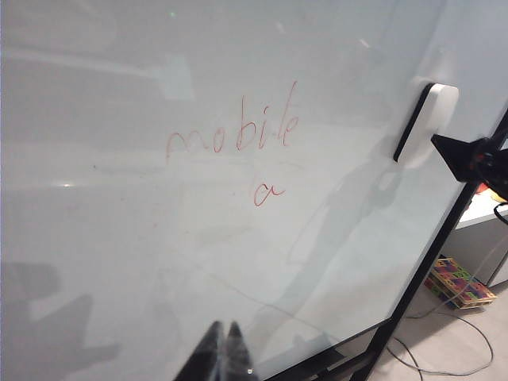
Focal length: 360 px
Query: how far do the fingers have to go forward to get to the whiteboard at 161,218
Use centimetres. Answer in JSON.
Result: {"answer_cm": 24.4}
Query: L/R offset to the whiteboard at 161,218 from the tips (centimetres)? Answer in JSON. Use signs: + is left.
Result: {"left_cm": 9.5}
